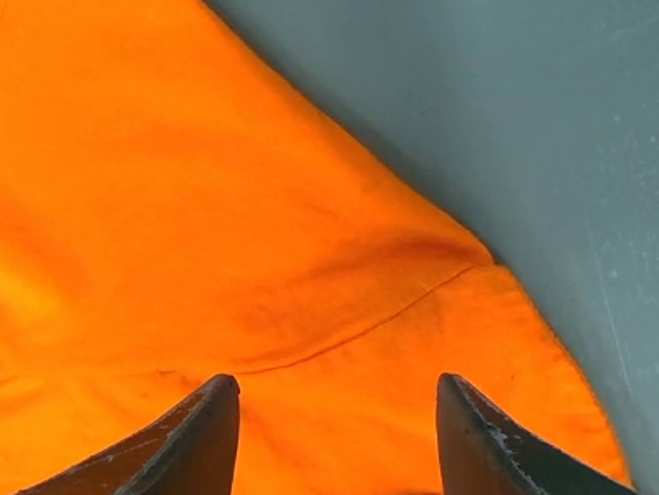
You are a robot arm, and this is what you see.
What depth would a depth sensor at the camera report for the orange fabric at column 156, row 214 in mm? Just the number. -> 206
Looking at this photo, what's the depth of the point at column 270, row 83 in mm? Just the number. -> 184
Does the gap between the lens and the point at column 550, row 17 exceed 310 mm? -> No
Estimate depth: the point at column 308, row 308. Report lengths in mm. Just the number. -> 198
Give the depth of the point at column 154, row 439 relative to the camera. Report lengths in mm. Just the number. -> 102
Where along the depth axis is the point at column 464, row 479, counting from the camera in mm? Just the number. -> 112
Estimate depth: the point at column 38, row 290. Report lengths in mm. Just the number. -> 220
